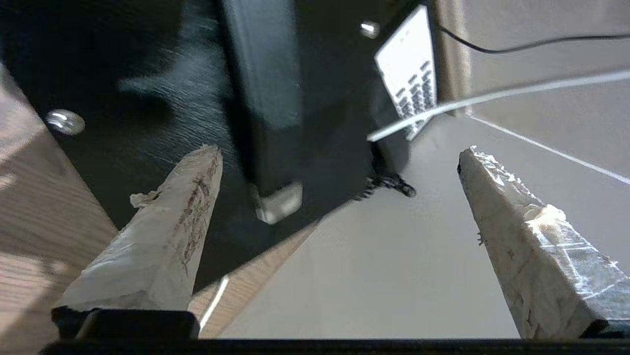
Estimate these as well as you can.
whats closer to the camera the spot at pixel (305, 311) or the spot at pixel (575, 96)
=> The spot at pixel (575, 96).
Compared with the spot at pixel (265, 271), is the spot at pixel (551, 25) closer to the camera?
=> Yes.
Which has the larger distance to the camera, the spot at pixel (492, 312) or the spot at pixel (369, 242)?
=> The spot at pixel (369, 242).
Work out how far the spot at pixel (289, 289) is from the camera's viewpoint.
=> Approximately 19.4 inches.
